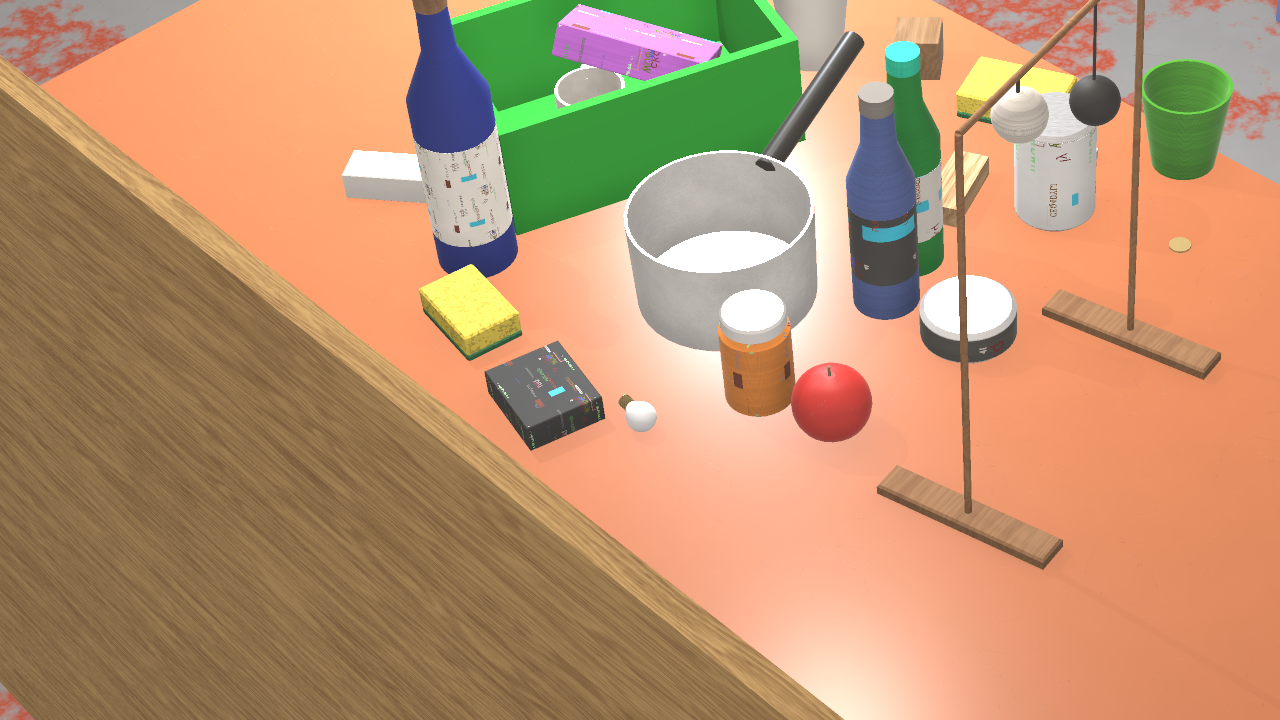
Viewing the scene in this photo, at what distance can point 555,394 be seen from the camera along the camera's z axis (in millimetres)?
2244

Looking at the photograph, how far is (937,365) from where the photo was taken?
226.1 centimetres

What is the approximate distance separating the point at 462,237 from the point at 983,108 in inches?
25.98

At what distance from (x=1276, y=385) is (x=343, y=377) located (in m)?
0.96

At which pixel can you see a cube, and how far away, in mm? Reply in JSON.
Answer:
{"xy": [926, 40], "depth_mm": 2536}

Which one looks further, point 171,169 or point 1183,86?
point 171,169

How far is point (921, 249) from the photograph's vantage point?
232.8 cm

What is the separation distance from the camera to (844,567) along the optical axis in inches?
82.59

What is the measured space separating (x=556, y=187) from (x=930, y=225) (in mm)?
361

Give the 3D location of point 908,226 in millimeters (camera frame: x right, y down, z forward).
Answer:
(233, -116, 2249)

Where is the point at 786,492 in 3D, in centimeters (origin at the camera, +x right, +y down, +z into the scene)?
(12.3, 11.1, 216.7)

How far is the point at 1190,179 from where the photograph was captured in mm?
2409

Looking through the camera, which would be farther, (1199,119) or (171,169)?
(171,169)

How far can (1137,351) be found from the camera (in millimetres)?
2241

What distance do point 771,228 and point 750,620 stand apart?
0.47 m

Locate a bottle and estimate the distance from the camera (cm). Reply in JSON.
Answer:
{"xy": [458, 151], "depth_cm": 230.9}

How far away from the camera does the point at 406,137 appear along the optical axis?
2.58 meters

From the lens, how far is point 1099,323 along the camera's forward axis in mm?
2261
